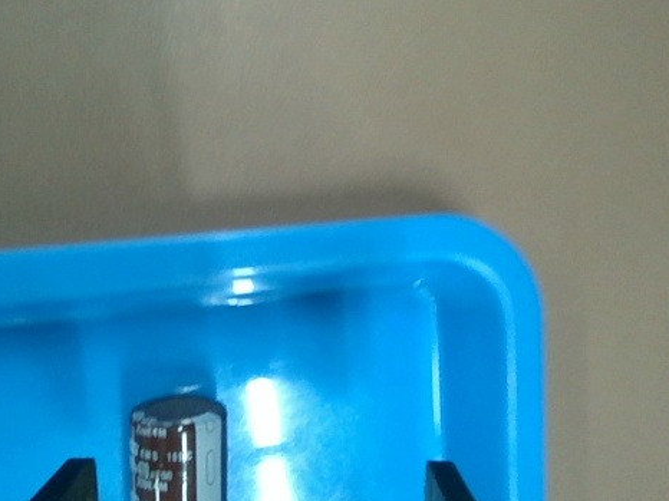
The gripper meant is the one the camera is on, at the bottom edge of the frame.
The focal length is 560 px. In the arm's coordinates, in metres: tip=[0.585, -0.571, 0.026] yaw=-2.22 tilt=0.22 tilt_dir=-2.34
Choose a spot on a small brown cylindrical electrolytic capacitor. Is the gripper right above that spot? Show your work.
Small brown cylindrical electrolytic capacitor: at (178, 483)
Going straight down, the gripper lands at: (247, 450)
Gap right in the image: about -0.024 m
Gap up in the image: about 0.005 m (measured parallel to the ground, though from here the point appears below the landing spot)
Image right, in the arm's axes = (cos(yaw), sin(yaw)) = (cos(-2.22), sin(-2.22)) = (-0.605, -0.797)
Image up, in the arm's axes = (-sin(yaw), cos(yaw)) = (0.797, -0.605)
Move = gap right * image right + gap up * image up = -0.024 * (-0.605, -0.797) + 0.005 * (0.797, -0.605) = (0.019, 0.016) m
Goal = tip + move = (0.585, -0.571) + (0.019, 0.016) = (0.604, -0.555) m
Distance to move = sqrt(0.019^2 + 0.016^2) = 0.025 m
Lined up (within 0.02 m)? 0.025 >= 0.02, so no
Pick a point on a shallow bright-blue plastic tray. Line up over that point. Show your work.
Shallow bright-blue plastic tray: at (493, 277)
Going straight down, the gripper lands at: (247, 450)
Gap right in the image: about 0.075 m
Gap up in the image: about 0.060 m
Image right, in the arm's axes = (cos(yaw), sin(yaw)) = (cos(-2.22), sin(-2.22)) = (-0.605, -0.797)
Image up, in the arm's axes = (-sin(yaw), cos(yaw)) = (0.797, -0.605)
Move = gap right * image right + gap up * image up = 0.075 * (-0.605, -0.797) + 0.060 * (0.797, -0.605) = (0.002, -0.096) m
Goal = tip + move = (0.585, -0.571) + (0.002, -0.096) = (0.587, -0.667) m
Distance to move = sqrt(0.002^2 + (-0.096)^2) = 0.096 m
Lined up already (within 0.02 m)? 0.096 >= 0.02, so no
